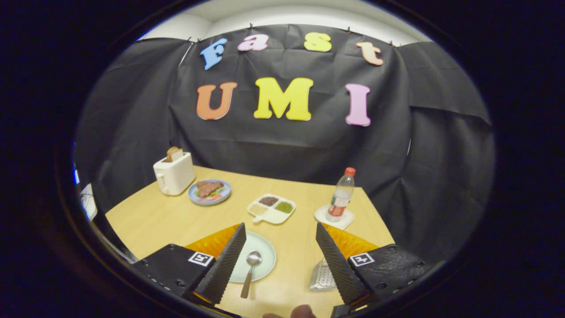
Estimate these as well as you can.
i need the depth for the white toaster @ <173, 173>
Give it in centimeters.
around 46.2 cm

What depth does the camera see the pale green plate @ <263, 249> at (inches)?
around 12.0 in

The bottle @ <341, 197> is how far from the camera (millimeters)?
around 416 mm

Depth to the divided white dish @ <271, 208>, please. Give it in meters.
around 0.511 m

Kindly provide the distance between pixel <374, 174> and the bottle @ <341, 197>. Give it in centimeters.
around 56.7 cm

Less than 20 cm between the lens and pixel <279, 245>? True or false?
false

